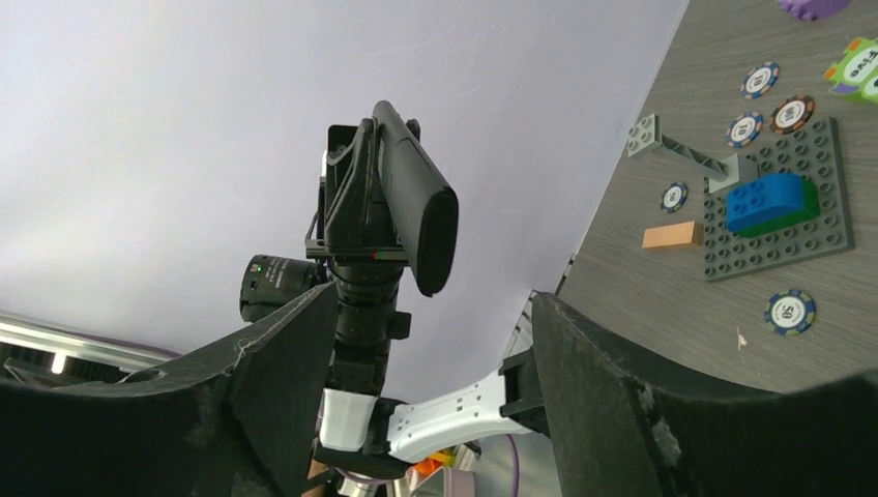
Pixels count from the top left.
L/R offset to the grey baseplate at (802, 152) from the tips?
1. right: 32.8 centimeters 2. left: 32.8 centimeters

1

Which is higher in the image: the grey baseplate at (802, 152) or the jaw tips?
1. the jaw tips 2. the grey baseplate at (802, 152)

2

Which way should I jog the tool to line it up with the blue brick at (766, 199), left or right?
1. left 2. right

2

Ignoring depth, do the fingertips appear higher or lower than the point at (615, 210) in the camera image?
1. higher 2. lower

2

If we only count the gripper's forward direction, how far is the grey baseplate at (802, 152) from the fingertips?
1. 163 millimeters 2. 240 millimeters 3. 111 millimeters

2

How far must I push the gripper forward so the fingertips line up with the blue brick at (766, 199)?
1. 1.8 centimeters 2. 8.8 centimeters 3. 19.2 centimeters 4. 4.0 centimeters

3

